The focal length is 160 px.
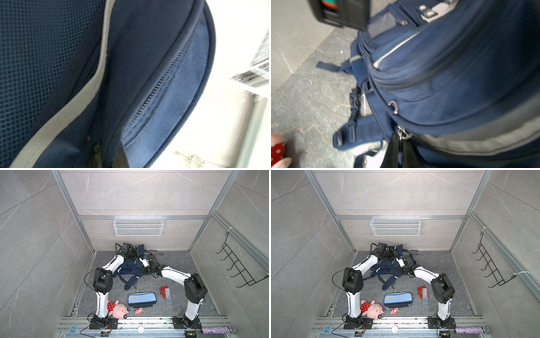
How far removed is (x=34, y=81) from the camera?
0.083 meters

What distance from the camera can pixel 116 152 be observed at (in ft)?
0.268

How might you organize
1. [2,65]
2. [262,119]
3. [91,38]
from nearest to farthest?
[2,65] → [91,38] → [262,119]

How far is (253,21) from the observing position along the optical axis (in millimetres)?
372

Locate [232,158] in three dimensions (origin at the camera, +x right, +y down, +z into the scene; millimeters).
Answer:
(338, 239, 688)

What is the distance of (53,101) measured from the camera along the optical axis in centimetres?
8.9

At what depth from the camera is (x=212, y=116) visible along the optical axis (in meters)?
0.718

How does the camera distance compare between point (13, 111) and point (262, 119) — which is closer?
point (13, 111)

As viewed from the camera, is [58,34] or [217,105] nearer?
[58,34]

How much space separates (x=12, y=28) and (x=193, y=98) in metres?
0.124

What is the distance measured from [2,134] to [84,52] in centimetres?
5.8

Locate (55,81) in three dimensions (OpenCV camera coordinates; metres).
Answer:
(-0.046, -0.002, 0.089)

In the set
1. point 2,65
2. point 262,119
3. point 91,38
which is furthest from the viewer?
point 262,119

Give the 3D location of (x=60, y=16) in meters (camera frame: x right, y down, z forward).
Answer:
(-0.043, -0.036, 0.086)

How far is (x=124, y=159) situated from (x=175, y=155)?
0.689 metres

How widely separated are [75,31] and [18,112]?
52mm

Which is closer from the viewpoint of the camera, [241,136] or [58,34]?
[58,34]

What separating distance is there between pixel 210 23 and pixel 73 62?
3.47 inches

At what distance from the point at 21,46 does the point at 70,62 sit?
0.089ft

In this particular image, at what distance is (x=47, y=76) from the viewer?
0.087 m

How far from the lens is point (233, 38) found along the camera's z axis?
45.9 cm

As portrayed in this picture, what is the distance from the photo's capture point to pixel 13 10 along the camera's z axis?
70 millimetres

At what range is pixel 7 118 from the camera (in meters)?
0.077
